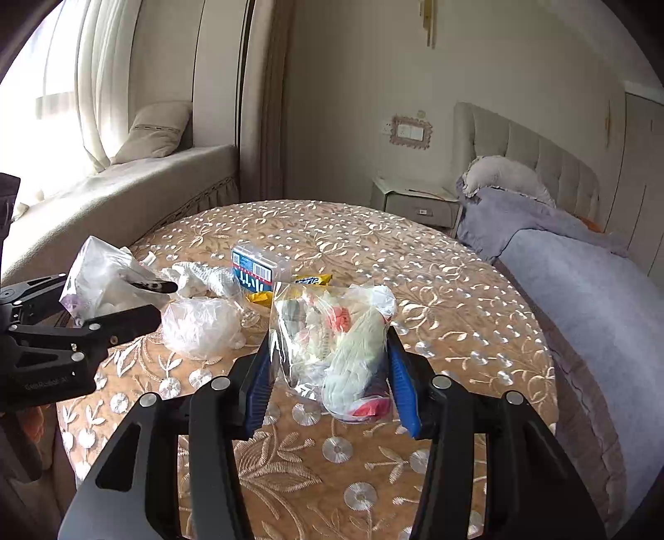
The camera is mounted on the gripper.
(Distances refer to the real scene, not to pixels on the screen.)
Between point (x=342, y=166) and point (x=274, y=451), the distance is 1577 millimeters.
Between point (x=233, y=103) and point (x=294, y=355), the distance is 1254 millimeters.
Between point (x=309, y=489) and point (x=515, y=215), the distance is 1260 millimeters.
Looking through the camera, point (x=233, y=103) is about 934 millimeters away.
